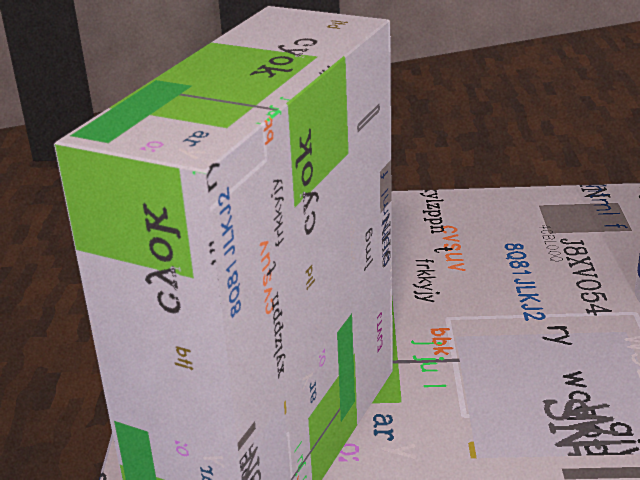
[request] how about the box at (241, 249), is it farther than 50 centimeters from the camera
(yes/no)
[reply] No.
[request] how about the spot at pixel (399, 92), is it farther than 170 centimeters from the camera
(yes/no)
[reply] Yes.
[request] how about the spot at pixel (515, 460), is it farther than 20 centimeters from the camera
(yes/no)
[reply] Yes.
